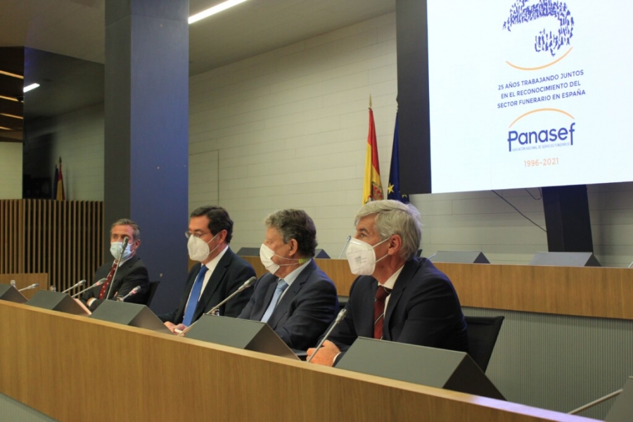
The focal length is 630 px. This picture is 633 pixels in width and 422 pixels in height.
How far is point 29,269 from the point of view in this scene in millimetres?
8031

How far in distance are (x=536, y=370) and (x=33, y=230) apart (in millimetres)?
6731

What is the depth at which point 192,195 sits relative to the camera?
357 inches

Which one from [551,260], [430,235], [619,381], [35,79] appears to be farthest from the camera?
[35,79]

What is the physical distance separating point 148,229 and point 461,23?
2983 mm

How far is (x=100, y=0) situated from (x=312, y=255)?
447cm

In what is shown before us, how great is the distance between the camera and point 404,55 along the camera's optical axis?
213 inches

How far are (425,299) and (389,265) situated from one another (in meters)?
0.28

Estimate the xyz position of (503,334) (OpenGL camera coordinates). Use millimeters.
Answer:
(1036, -685, -3502)

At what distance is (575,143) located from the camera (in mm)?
4398

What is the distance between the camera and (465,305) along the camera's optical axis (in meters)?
3.78

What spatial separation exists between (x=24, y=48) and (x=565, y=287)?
7220 millimetres

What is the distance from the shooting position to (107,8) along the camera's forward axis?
5152 millimetres

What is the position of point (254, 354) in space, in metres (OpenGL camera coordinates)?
(-0.14, -0.33, -1.45)

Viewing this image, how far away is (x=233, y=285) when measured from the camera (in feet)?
10.6

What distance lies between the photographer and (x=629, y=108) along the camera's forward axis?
13.7ft

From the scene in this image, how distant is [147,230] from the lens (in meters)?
4.84

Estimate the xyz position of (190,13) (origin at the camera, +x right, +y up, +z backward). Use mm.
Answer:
(-1287, 2029, -6469)

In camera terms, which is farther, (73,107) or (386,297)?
(73,107)

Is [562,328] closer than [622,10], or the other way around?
[562,328]

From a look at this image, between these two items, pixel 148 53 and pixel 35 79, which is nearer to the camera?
pixel 148 53

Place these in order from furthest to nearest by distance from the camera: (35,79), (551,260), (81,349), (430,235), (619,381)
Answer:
1. (35,79)
2. (430,235)
3. (551,260)
4. (619,381)
5. (81,349)

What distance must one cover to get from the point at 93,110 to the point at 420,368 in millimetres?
9232
